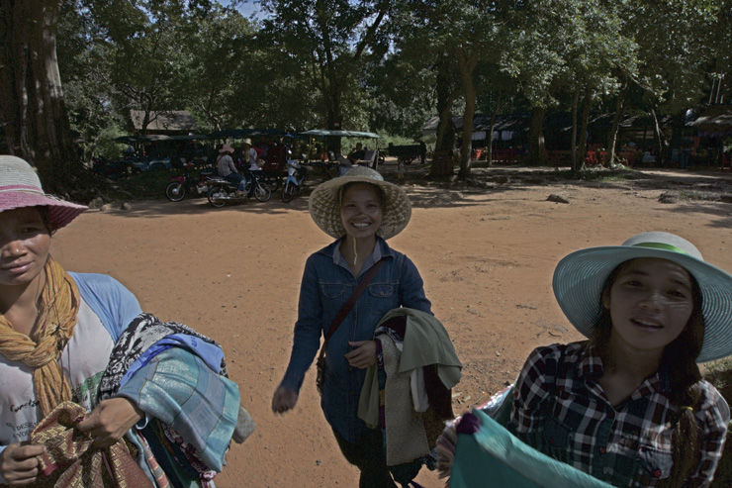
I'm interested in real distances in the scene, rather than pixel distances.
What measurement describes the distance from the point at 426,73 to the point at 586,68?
17.0ft

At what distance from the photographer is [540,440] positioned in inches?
57.3

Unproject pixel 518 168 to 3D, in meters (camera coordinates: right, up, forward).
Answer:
(9.15, 4.50, 26.75)

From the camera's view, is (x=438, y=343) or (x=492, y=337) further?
(x=492, y=337)

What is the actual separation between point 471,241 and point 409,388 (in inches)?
284

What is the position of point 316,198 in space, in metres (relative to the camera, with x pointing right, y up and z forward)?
(-0.25, 0.23, 2.25)

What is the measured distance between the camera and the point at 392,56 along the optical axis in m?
18.7

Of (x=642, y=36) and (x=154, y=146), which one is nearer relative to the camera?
(x=642, y=36)

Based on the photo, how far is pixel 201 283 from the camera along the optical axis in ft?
20.6

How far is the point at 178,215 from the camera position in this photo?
39.0ft

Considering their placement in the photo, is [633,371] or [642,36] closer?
[633,371]

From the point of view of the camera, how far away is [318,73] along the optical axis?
2808 cm

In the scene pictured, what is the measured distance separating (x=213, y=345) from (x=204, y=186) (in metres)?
13.4

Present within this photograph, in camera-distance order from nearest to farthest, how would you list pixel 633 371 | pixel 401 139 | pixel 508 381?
pixel 633 371 → pixel 508 381 → pixel 401 139

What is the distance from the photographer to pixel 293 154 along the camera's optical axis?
2361cm

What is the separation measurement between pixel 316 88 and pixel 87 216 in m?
20.5

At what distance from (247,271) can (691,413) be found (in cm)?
619

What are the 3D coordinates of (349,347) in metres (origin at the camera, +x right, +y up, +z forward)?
(-0.07, -0.45, 1.92)

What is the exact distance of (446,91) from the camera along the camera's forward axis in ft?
74.4

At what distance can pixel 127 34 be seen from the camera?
16844mm

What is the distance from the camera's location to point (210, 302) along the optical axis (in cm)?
554

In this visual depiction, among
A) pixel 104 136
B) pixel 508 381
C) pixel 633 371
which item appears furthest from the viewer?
pixel 104 136

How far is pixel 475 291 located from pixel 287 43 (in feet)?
52.2
